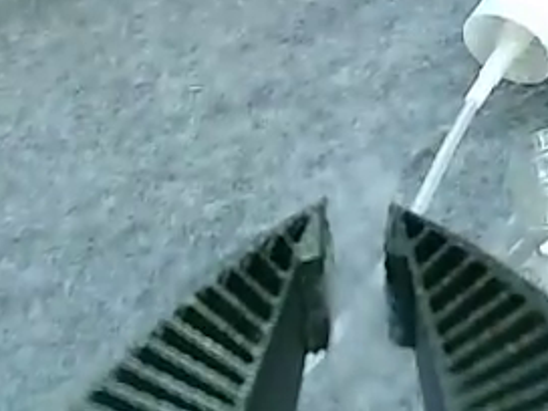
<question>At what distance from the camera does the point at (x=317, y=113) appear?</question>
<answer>Approximately 0.225 meters.</answer>
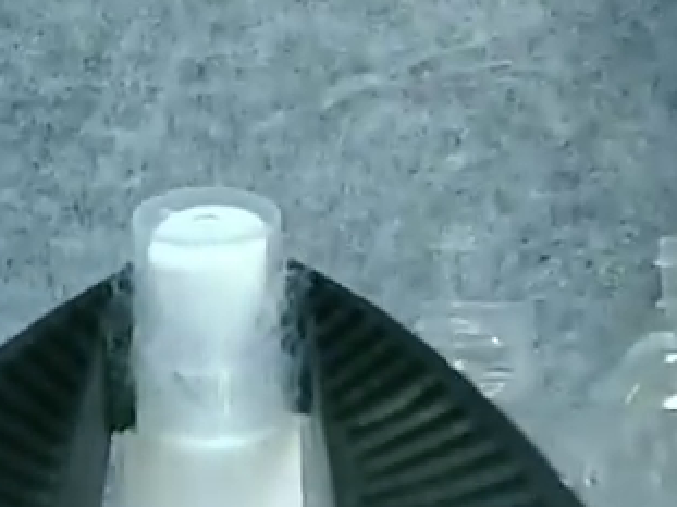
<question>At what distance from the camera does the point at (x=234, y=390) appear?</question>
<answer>Approximately 0.127 meters.</answer>
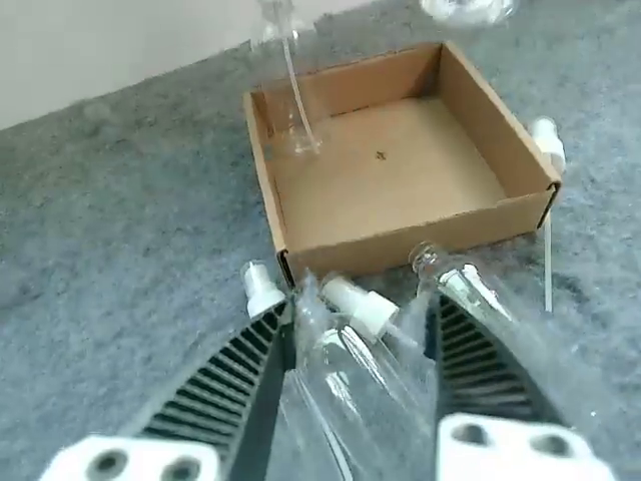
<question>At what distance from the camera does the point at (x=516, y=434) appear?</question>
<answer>Approximately 0.076 meters.</answer>
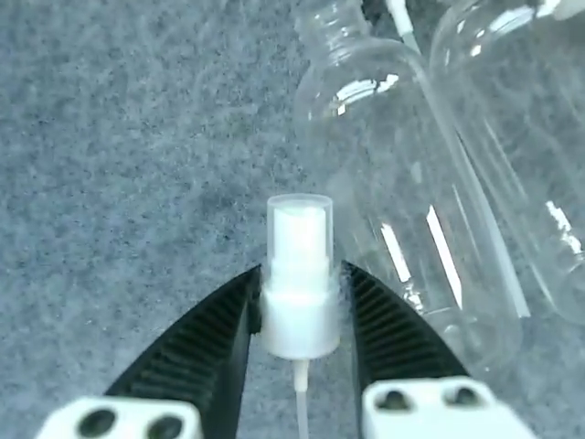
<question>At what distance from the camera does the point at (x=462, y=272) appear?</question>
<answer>Approximately 0.145 meters.</answer>
